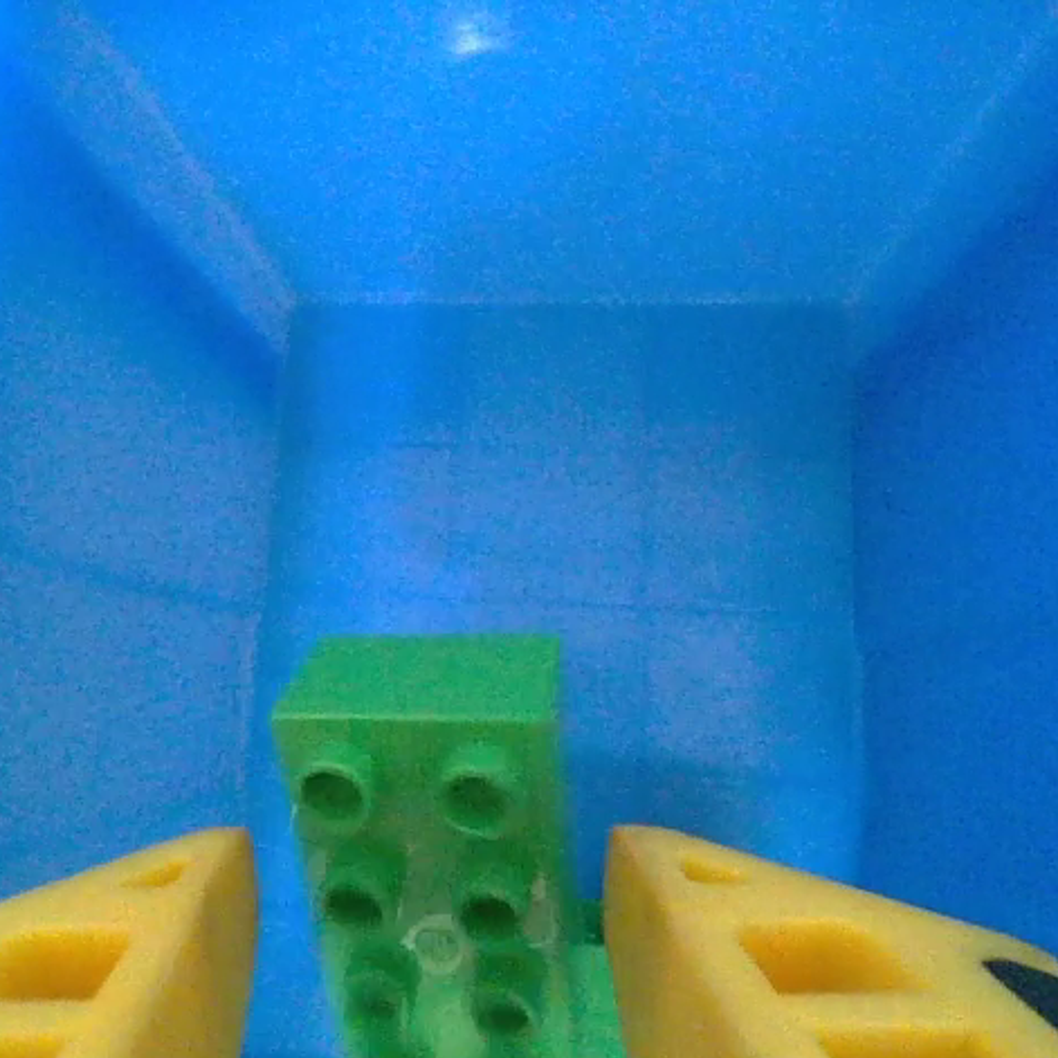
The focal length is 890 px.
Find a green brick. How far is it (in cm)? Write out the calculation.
Position in the image: (416, 719)
Edges: (306, 867), (569, 848)
Size in the image = sqrt((569 - 306)**2 + (867 - 848)**2) = 264 px
Real size ~ 2.8 cm
Distance = focal length * real size / size in the image = 890 * 2.8 / 264 = 9.4 cm
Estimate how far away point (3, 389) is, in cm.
11.3
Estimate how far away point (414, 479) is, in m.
0.20
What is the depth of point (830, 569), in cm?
17.8
